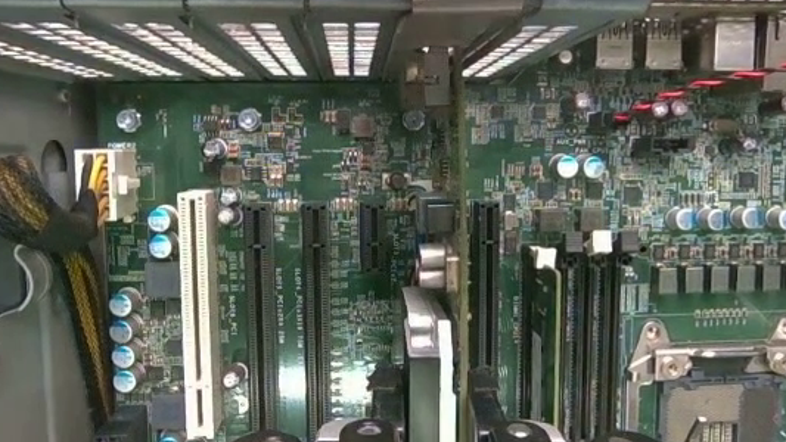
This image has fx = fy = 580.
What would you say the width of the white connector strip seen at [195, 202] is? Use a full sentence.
The real width of the white connector strip seen at [195, 202] is roughly 1.2 cm.

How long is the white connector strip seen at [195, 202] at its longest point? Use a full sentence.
Lengthwise, the white connector strip seen at [195, 202] comes in at around 8.6 cm.

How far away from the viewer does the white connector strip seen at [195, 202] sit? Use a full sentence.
Along the camera's viewing axis, the white connector strip seen at [195, 202] is 19.4 cm out.

